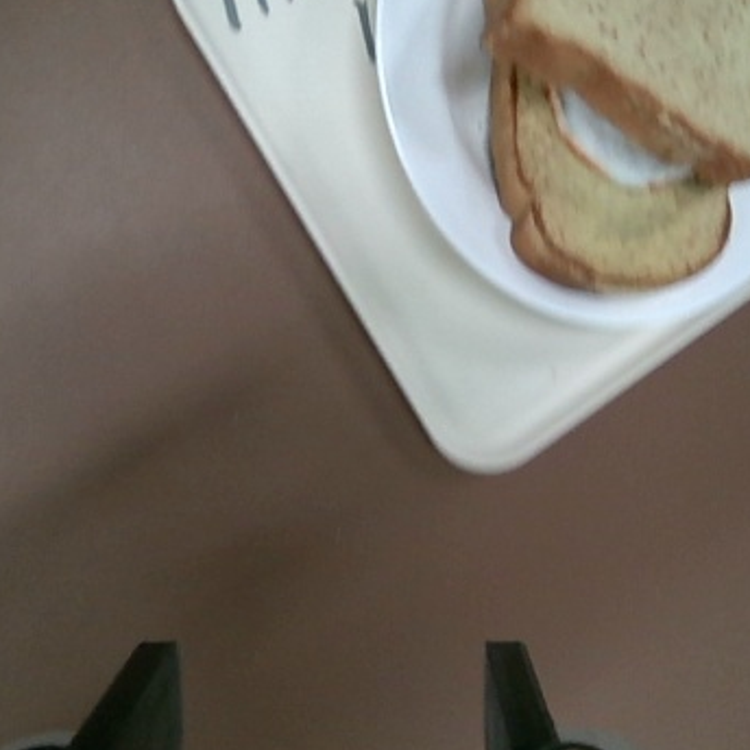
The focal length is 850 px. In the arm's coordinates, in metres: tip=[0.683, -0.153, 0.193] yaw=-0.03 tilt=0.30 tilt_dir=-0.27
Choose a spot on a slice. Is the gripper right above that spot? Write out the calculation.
Slice: pixel (635, 5)
Where the gripper would land: (220, 443)
Error right in the image ≈ 0.155 m
Error up in the image ≈ 0.168 m
Image right, in the arm's axes = (cos(yaw), sin(yaw)) = (cos(-0.03), sin(-0.03)) = (1.000, -0.030)
Image up, in the arm's axes = (-sin(yaw), cos(yaw)) = (0.030, 1.000)
Move = error right · image right + error up · image up = 0.155 · (1.000, -0.030) + 0.168 · (0.030, 1.000) = (0.160, 0.163) m
Target = tip + move = (0.683, -0.153) + (0.160, 0.163) = (0.843, 0.010) m
Distance to move = √(0.160² + 0.163²) = 0.228 m
Lined up (within 0.02 m)? 0.228 ≥ 0.02, so no
